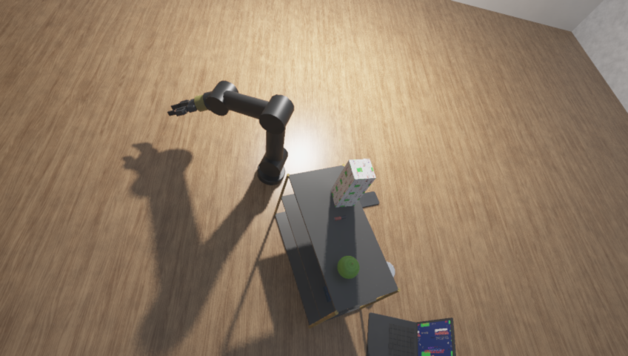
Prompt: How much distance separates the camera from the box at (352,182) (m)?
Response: 1.0m

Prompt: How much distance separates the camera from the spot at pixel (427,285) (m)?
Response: 1.5m

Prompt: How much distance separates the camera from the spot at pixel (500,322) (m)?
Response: 1.5m

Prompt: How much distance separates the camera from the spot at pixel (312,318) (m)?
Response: 1.3m

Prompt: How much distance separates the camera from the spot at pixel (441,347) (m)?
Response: 1.2m

